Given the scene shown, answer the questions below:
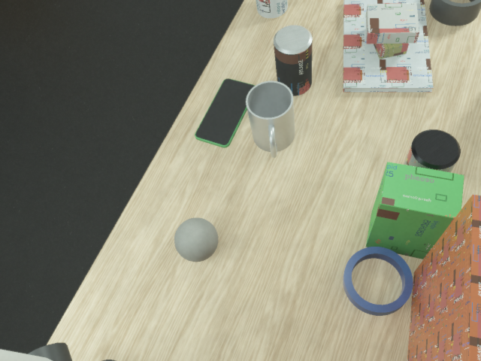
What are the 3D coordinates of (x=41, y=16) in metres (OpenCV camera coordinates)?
(-0.950, -0.785, 2.149)

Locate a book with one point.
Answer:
(385, 70)

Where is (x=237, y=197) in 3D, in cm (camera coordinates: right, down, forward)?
(-0.5, 2.9, 77.7)

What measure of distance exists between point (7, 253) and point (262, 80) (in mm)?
1210

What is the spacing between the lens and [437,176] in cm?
56.7

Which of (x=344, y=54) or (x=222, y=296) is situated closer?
(x=222, y=296)

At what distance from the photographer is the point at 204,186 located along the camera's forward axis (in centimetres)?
79.6

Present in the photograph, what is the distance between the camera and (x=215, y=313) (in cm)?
69.2

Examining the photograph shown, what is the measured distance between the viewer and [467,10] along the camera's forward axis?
84.9 centimetres

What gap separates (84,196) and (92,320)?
101.7 cm

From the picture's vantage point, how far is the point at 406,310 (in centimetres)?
65.7

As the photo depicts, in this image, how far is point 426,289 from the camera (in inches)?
22.57

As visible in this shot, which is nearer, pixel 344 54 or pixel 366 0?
pixel 344 54

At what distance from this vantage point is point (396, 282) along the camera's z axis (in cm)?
67.7

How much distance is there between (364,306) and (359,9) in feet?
1.975

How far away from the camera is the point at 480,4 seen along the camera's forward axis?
849mm

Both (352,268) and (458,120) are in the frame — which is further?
(458,120)

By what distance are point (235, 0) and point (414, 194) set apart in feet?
5.556
